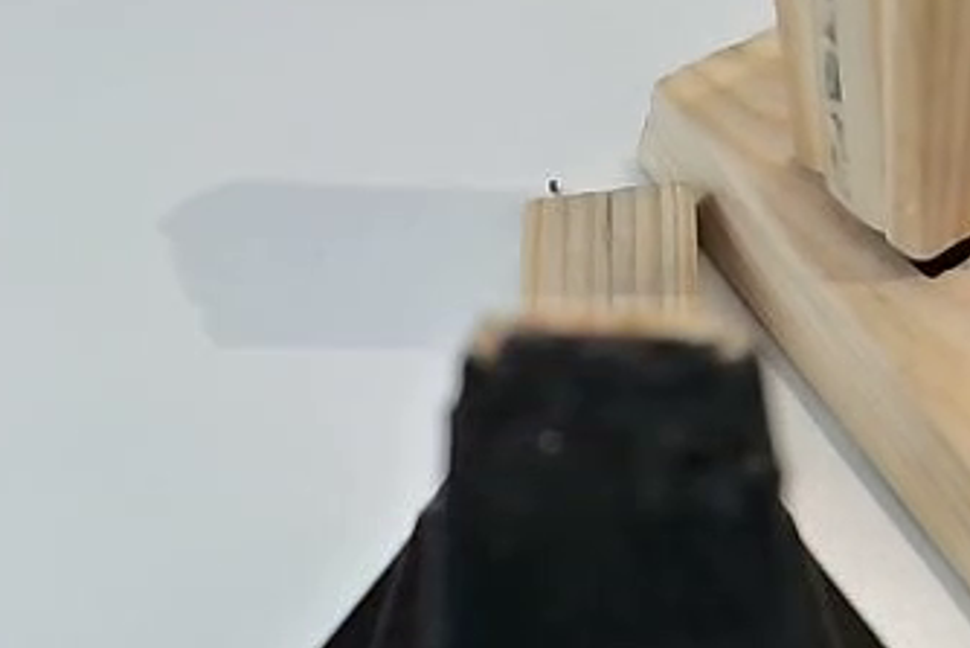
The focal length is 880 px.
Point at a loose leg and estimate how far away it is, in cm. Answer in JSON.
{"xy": [614, 242], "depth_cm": 16.5}
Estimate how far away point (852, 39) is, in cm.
12.9
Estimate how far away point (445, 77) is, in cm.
21.8
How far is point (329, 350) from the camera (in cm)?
19.0
